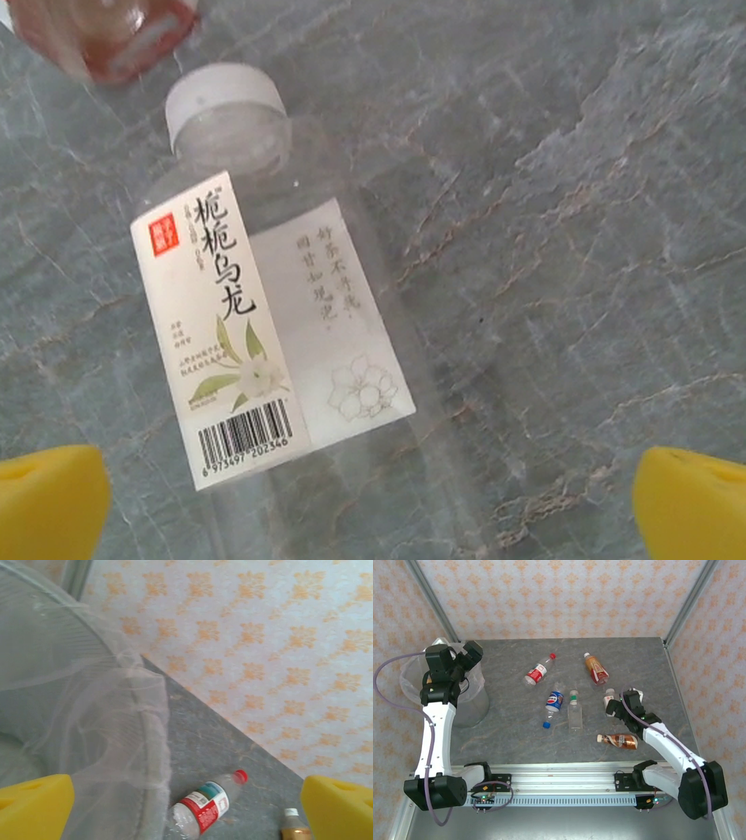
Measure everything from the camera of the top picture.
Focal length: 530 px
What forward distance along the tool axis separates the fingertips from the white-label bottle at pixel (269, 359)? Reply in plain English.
Around 4.3 cm forward.
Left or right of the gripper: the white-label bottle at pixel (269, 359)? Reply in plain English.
Going by the photo, left.
